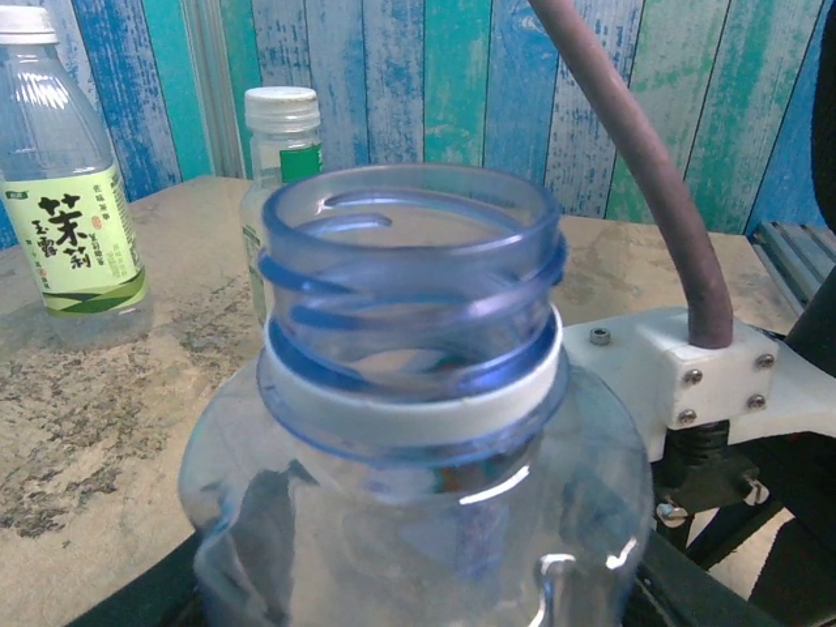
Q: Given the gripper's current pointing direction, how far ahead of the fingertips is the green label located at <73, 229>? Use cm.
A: 22.1 centimeters.
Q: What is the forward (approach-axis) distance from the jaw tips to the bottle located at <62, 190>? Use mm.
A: 220 millimeters.
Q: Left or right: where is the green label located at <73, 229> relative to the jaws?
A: Left.
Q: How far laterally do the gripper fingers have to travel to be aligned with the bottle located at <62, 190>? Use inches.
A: 8.2 inches left.
